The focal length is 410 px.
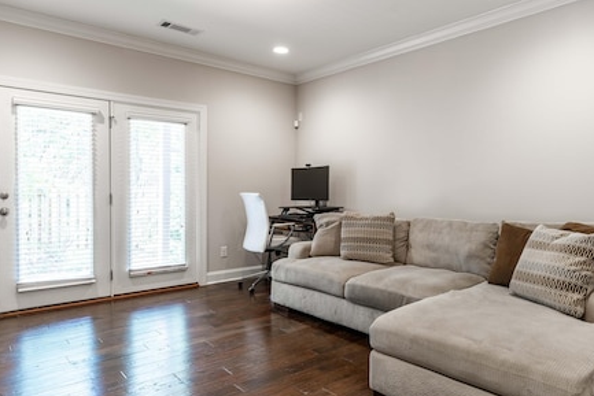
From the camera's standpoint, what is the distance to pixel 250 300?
4341 millimetres

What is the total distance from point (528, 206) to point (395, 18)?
6.80ft

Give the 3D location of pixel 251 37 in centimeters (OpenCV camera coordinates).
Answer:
(-45, -168, 440)

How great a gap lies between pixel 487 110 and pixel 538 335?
2392 millimetres

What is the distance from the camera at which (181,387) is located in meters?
2.47

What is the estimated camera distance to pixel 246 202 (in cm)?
471

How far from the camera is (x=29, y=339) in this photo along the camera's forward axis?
133 inches

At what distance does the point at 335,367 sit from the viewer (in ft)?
8.62

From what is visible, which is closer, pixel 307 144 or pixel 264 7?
pixel 264 7

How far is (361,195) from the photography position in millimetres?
4843

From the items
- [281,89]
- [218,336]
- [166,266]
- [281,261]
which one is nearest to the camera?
[218,336]

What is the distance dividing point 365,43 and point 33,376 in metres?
4.02

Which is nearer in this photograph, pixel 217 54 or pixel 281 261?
pixel 281 261

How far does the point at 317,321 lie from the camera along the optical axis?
11.9 feet

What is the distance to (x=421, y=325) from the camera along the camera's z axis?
2005mm

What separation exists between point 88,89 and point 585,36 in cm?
447

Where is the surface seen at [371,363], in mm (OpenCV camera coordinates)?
(405, 893, 2162)

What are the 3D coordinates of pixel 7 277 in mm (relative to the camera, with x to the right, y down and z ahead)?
(-2560, 717, 4014)

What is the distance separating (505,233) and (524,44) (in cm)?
169

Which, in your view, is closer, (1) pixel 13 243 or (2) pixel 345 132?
(1) pixel 13 243

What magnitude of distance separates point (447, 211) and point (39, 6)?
4.13 metres

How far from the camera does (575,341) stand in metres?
1.65

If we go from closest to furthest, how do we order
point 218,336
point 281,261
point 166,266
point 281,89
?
point 218,336 → point 281,261 → point 166,266 → point 281,89
